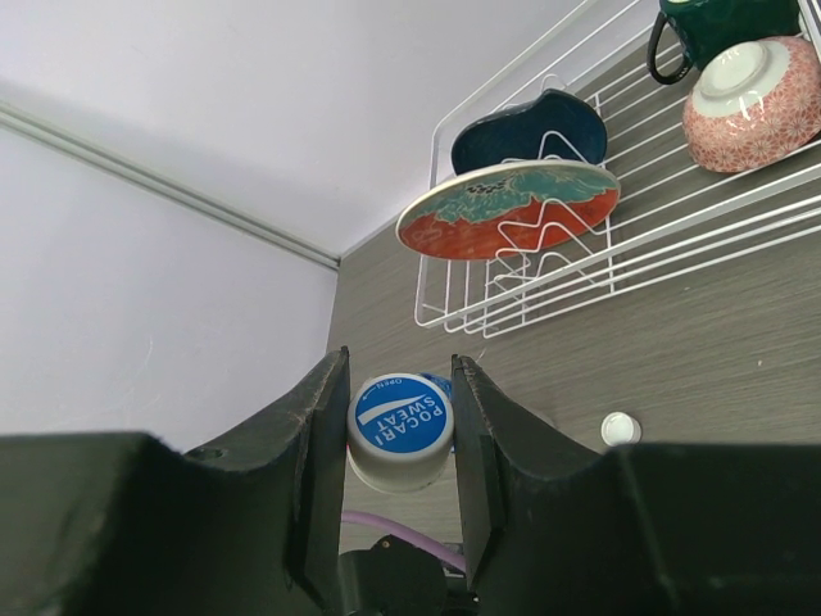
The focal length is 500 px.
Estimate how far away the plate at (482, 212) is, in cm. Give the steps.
Physical size ≈ 20.8 cm
Edges: (397, 229), (618, 189)
Apparent size = sqrt((618 - 397)^2 + (229 - 189)^2) = 225 px
Depth = focal length * physical size / apparent size = 500 * 20.8 / 225 = 46.2 cm
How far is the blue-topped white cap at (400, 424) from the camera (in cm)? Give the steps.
Physical size ≈ 3.1 cm
Edges: (400, 374), (400, 492)
Apparent size = 492 - 374 = 118 px
Depth = focal length * physical size / apparent size = 500 * 3.1 / 118 = 13.1 cm
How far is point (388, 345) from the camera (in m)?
0.810
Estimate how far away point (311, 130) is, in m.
0.802
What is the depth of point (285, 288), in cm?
105.2
